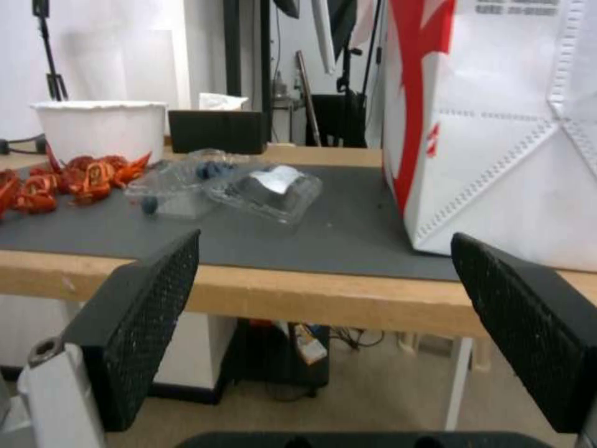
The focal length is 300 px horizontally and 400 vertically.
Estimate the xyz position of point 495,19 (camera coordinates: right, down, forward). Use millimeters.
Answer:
(145, -114, 223)

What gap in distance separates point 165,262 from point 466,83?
0.790 feet

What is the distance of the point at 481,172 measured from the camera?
0.25m

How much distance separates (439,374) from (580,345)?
1.41 meters

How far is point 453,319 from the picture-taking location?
20.8 centimetres

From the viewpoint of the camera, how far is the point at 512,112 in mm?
234

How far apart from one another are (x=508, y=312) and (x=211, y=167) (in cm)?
43.1

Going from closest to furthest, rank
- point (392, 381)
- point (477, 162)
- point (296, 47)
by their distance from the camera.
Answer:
point (477, 162), point (392, 381), point (296, 47)

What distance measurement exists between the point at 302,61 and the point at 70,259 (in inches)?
99.86

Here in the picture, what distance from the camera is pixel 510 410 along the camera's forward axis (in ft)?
3.74

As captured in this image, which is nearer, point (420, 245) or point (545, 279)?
point (545, 279)

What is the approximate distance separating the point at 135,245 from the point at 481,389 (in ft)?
4.52

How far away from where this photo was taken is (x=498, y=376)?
127.4cm

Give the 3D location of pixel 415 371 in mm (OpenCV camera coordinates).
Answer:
(495, 473, 1297)

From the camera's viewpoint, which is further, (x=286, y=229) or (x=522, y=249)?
(x=286, y=229)

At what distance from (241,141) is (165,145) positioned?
0.25m

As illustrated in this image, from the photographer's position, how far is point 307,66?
2.67 metres

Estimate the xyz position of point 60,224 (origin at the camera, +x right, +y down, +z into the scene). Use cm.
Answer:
(-27.1, 0.1, 34.2)

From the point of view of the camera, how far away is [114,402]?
7.1 cm

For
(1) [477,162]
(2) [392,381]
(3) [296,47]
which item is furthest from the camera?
(3) [296,47]

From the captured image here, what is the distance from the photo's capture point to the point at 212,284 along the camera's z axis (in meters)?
0.23

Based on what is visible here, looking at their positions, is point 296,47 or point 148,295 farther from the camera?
point 296,47

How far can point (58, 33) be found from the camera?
2.892 feet
